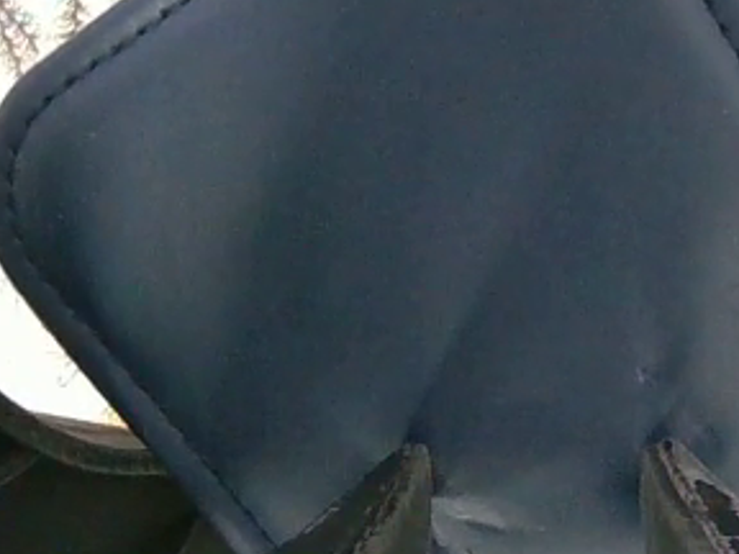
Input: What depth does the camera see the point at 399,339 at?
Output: 14.0 cm
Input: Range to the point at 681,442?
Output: 13.5 cm
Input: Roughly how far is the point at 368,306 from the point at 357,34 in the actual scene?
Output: 3.6 cm
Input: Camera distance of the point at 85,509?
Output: 13.8 cm
